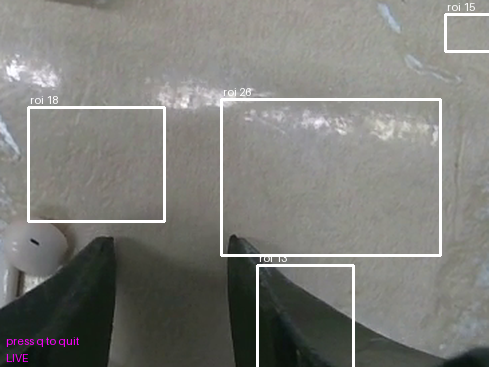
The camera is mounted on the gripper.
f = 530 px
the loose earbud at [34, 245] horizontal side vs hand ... Left.
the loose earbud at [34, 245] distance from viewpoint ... 15.4 centimeters.
